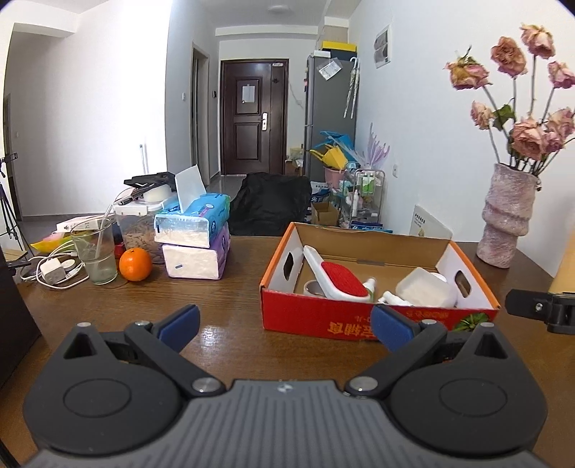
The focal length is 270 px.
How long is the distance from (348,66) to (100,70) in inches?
109.28

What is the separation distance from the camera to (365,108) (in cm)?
245.0

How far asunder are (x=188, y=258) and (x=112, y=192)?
9.338 ft

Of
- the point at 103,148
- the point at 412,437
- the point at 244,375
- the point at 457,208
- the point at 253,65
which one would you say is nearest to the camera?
the point at 412,437

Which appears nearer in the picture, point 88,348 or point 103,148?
point 88,348

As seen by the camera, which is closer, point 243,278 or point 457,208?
point 243,278

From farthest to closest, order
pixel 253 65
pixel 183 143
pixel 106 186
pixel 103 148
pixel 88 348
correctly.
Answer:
pixel 253 65 → pixel 183 143 → pixel 106 186 → pixel 103 148 → pixel 88 348

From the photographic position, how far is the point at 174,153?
2.68 meters

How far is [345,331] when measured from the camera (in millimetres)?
328

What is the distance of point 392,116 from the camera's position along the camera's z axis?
5.893ft

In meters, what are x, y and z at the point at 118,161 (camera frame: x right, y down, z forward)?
(-1.816, -0.849, 2.417)

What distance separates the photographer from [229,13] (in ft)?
9.30

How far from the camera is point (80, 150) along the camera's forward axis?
2.32m

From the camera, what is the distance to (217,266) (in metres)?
0.45

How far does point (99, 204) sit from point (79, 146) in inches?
29.94

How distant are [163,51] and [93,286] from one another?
2641mm

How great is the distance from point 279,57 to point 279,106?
0.92 metres

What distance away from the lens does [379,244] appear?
1.668 feet

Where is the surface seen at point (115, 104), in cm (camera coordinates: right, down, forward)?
(-179.6, -142.0, 214.9)

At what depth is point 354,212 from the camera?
2107mm

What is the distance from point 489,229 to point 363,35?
9.137 ft

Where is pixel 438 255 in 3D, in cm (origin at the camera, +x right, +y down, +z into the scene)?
(31.5, 3.2, 49.0)

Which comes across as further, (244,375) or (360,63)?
(360,63)
